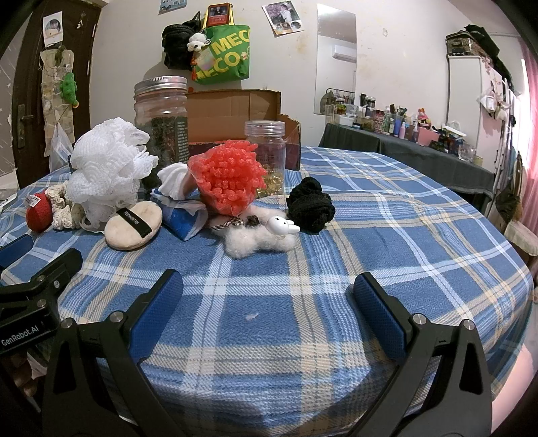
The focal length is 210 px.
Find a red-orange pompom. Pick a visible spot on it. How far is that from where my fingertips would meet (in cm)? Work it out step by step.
Where the fingertips would meet: pixel (269, 271), depth ~ 12.9 cm
Red-orange pompom: pixel (228, 175), depth ~ 13.1 cm
Ahead = object depth - fingertip depth = 13.1 - 12.9 = 0.2 cm
Right of the fingertips ~ -2.6 cm
Down from the fingertips ~ -6.2 cm
Distance = sqrt(ahead**2 + right**2 + down**2) = sqrt(0.2**2 + (-2.6)**2 + (-6.2)**2) = 6.7 cm
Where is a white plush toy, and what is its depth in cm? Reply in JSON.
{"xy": [198, 41], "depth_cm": 79.6}
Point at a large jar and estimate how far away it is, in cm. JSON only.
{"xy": [159, 97], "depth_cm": 14.8}
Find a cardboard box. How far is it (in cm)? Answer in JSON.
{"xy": [219, 114], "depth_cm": 48.3}
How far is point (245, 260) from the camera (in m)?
0.13
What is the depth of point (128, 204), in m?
0.15
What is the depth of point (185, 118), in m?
0.18
